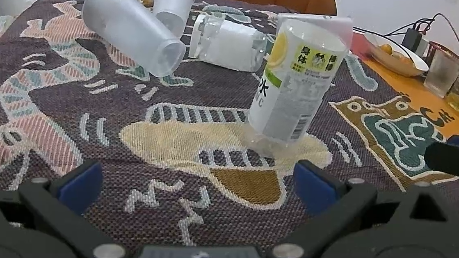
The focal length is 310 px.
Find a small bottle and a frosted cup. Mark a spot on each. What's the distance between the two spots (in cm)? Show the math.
Small bottle: pixel (219, 41), depth: about 41.3 cm
Frosted cup: pixel (112, 13), depth: about 38.2 cm
Difference in the image plane: about 14.6 cm
Depth difference = 41.3 - 38.2 = 3.1 cm
Straight-line distance = sqrt(difference in the image plane^2 + depth difference^2) = sqrt(14.6^2 + 3.1^2) = 14.9 cm
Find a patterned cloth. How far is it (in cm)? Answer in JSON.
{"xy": [53, 97], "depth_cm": 30.3}
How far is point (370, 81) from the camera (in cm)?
49.2
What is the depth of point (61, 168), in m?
0.227
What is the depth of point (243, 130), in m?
0.326
